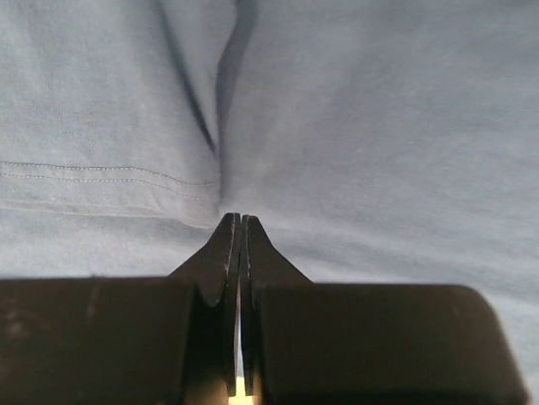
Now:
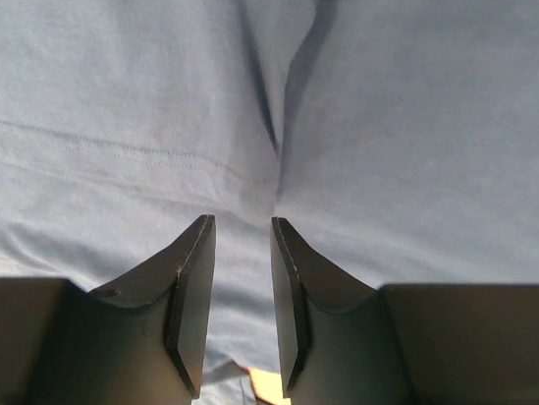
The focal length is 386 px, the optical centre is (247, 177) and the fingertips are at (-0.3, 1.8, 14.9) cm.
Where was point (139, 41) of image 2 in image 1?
[57, 54]
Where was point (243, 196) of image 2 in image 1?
[187, 201]
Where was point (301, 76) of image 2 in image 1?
[229, 76]
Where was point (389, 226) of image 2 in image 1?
[328, 214]
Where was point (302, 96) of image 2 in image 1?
[232, 96]
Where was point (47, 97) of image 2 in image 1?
out of view
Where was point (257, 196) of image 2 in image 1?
[201, 199]
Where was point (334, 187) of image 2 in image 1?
[272, 182]
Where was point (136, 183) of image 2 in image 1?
[71, 203]
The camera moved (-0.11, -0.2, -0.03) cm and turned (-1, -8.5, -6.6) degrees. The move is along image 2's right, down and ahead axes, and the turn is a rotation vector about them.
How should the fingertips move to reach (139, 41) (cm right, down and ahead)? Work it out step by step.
Match in image 1: (57, 54)
Lens distortion: small
Without the rotation = (57, 54) rotated by (1, 8.5, 6.6) degrees = (137, 37)
Disparity in y = 37 - 41 = -4 px, too small to triangulate
Estimated depth ~ 15.3 cm
Right of the camera = (x - centre x) * depth / focal length = (139 - 247) * 15.3 / 386 = -4.3 cm
Down from the camera = (y - centre y) * depth / focal length = (41 - 177) * 15.3 / 386 = -5.4 cm
From the fingertips = (right, down, depth) - fingertips = (-4.3, -5.4, 15.3) - (-0.3, 1.8, 14.9) = (-4.0, -7.2, 0.4) cm
Between the fingers? no
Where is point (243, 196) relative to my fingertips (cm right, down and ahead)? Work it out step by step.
Match in image 1: (187, 201)
Lens distortion: small
Without the rotation = (187, 201) rotated by (1, 8.5, 6.6) degrees = (243, 190)
Disparity in y = 190 - 196 = -6 px, too small to triangulate
Estimated depth ~ 18.0 cm
Right of the camera = (x - centre x) * depth / focal length = (243 - 247) * 18.0 / 386 = -0.2 cm
Down from the camera = (y - centre y) * depth / focal length = (196 - 177) * 18.0 / 386 = 0.9 cm
From the fingertips = (right, down, depth) - fingertips = (-0.2, 0.9, 18.0) - (-0.3, 1.8, 14.9) = (0.1, -0.9, 3.1) cm
Between the fingers? no
